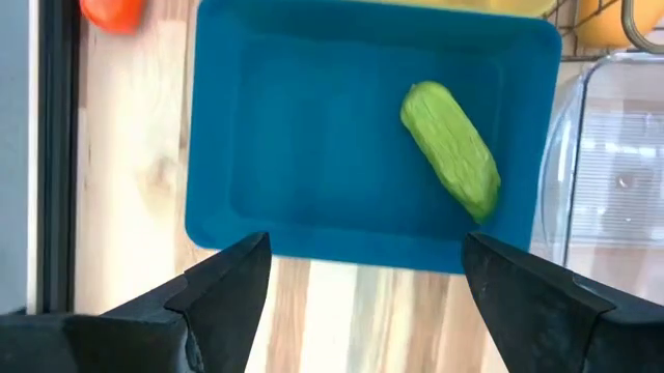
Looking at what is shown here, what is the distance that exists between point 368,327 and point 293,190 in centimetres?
15.1

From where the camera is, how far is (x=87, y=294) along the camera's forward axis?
12.75 inches

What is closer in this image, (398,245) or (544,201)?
(544,201)

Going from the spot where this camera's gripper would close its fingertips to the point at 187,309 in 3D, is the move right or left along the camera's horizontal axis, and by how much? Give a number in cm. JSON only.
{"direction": "left", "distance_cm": 3.7}

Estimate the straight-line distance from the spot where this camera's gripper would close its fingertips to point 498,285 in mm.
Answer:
40

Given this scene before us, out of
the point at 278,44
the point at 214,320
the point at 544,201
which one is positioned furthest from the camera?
the point at 278,44

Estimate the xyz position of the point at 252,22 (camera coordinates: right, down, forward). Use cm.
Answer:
(-6.7, -13.6, 27.1)

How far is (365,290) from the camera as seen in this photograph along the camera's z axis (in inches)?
12.59

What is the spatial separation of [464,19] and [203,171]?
225 mm

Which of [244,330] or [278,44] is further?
[278,44]

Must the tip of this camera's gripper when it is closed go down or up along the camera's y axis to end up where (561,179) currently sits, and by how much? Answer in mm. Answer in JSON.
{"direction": "up", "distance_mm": 25}

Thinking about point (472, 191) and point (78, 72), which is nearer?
point (472, 191)

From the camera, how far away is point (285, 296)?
1.055ft

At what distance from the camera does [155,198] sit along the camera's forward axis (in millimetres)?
313

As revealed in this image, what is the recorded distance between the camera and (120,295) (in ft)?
1.06

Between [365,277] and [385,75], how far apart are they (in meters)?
0.19

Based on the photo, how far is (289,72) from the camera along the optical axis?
30.0cm

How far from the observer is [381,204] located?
31.0cm

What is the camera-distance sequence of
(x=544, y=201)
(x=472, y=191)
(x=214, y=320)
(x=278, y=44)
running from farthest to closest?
(x=278, y=44) > (x=472, y=191) > (x=544, y=201) > (x=214, y=320)

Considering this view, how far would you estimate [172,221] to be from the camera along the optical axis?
0.32 m

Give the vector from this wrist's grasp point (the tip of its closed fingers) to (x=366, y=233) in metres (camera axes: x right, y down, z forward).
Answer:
(0.019, 0.022, 0.202)

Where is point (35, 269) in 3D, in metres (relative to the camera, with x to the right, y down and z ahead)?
(-0.281, 0.075, 0.312)

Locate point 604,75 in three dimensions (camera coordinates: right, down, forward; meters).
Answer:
(0.239, -0.102, 0.295)

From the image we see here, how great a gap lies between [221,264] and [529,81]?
0.27 metres

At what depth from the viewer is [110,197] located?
314 mm

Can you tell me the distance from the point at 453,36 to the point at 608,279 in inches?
10.49

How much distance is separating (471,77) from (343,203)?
0.16m
